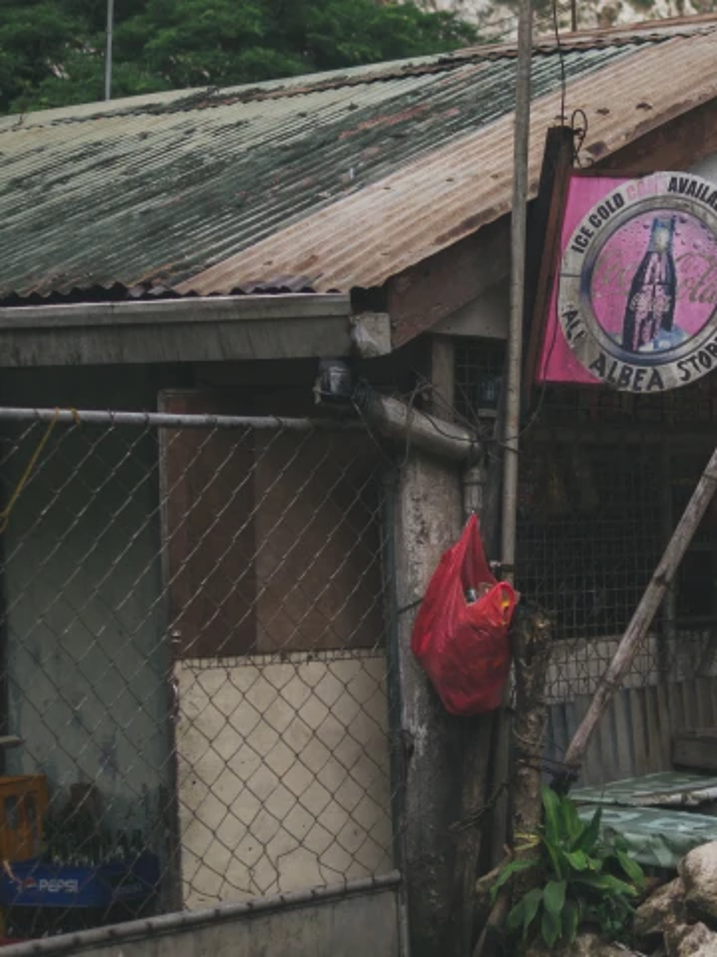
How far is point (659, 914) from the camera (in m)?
6.281
